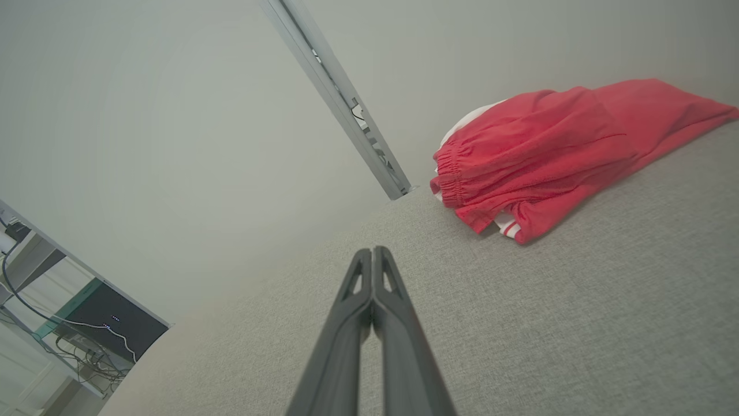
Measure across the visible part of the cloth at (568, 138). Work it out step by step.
True size: about 22.3 cm
Endpoints: (453, 208), (664, 82)
Apparent size = sqrt((664 - 453)^2 + (208 - 82)^2) = 246 px
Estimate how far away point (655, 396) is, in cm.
12.6
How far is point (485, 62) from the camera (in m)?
0.583
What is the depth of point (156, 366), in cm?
51.2
